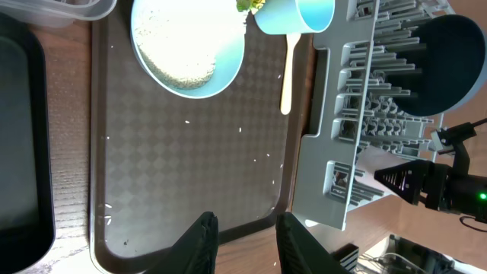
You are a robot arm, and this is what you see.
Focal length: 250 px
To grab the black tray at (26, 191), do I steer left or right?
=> left
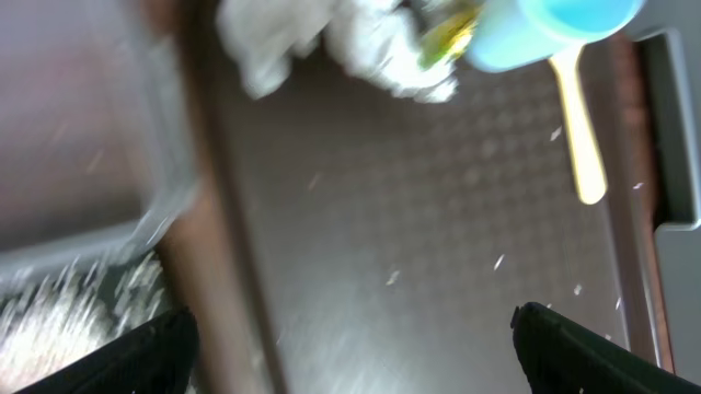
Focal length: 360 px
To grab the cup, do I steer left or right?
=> right
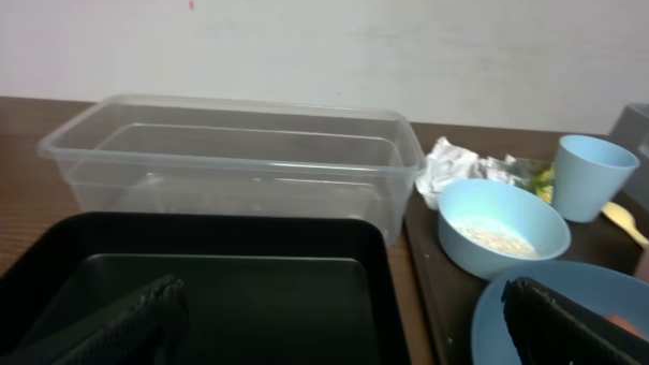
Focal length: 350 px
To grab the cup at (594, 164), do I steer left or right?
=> right
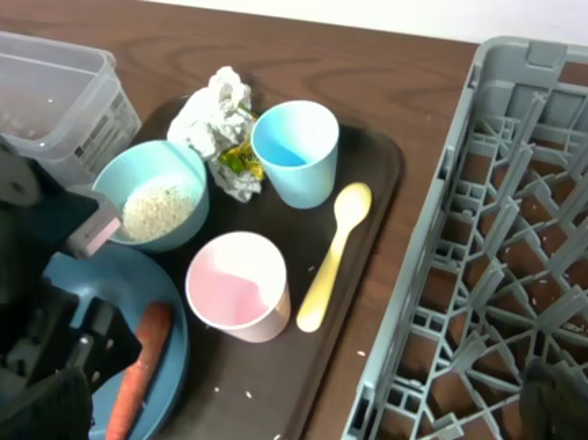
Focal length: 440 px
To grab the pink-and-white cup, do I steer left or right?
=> left
